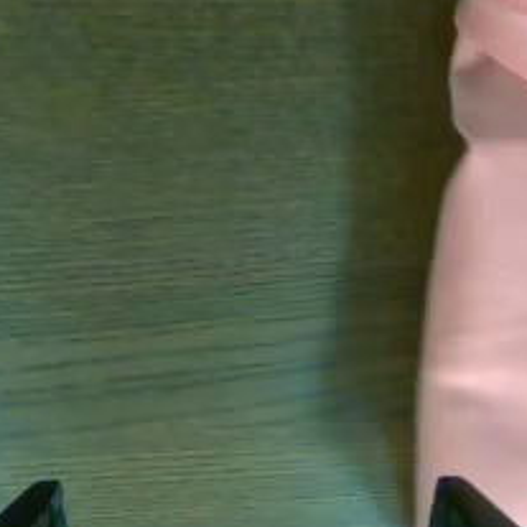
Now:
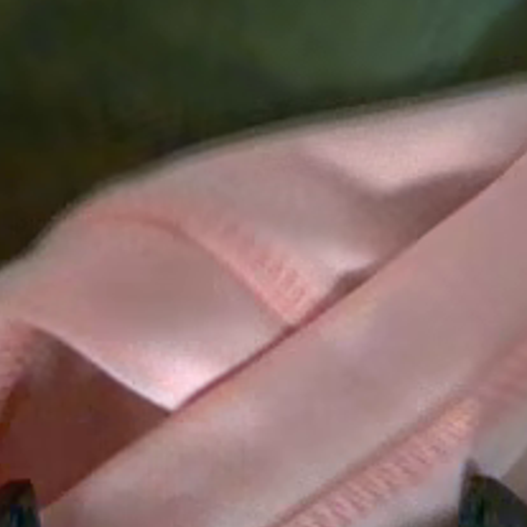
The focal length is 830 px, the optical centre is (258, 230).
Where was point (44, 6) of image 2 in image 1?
out of view
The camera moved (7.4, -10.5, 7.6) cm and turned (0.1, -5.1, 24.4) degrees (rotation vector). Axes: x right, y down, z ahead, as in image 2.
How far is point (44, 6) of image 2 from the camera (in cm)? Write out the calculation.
Same point in image 1: out of view, so can't triangulate
Depth ~ 9.0 cm
